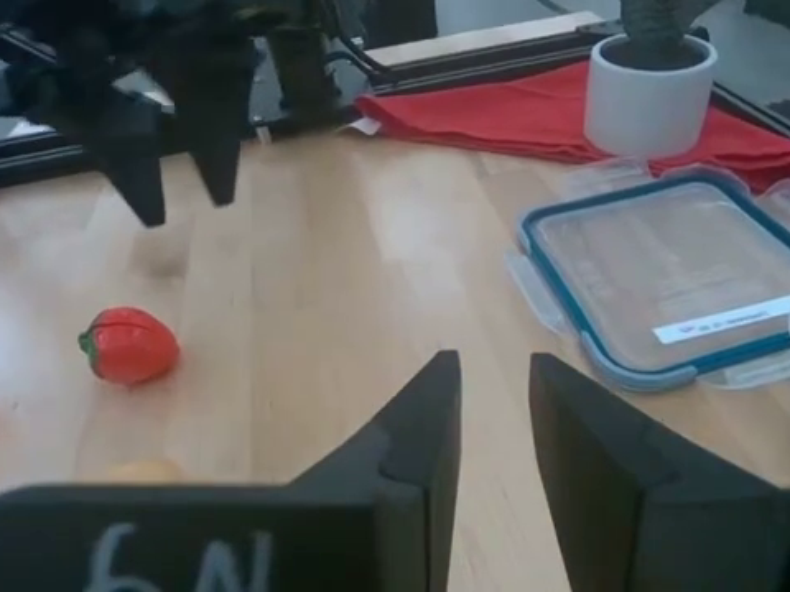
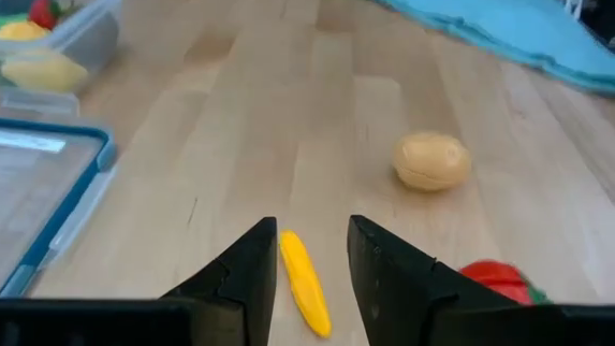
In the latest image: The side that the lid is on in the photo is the left.
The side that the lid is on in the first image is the right.
